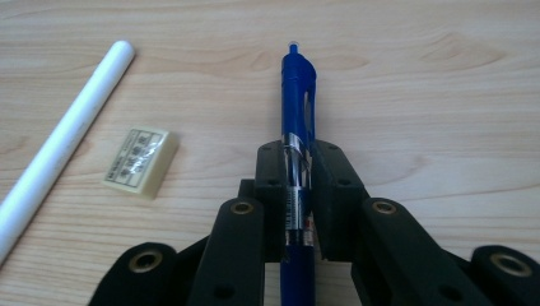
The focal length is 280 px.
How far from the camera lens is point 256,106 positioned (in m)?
0.146

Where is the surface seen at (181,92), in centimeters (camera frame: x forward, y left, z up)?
(15.8, 5.0, 3.4)

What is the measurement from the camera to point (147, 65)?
171mm

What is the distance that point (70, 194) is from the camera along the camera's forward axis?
0.137m

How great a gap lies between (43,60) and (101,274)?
0.157 m

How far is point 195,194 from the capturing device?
0.128 meters

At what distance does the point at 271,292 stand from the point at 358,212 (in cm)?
4.4

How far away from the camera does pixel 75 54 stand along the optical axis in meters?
0.186

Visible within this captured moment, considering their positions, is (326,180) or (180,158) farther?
(180,158)

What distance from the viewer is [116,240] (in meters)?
0.123

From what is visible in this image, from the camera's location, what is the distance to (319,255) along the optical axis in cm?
9.4

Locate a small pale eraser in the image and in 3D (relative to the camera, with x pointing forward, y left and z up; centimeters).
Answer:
(139, 160), at (12.6, 5.9, -0.3)

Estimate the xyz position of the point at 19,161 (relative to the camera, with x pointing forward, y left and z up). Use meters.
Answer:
(0.151, 0.137, -0.005)

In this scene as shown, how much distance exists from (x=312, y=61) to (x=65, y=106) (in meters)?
0.149

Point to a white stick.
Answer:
(63, 137)

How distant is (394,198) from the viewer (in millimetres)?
116

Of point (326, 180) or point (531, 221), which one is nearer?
point (326, 180)

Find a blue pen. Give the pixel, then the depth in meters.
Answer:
(297, 82), 0.108 meters

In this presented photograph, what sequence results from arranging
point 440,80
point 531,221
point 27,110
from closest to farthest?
point 531,221, point 440,80, point 27,110

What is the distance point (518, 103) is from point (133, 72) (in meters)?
0.206
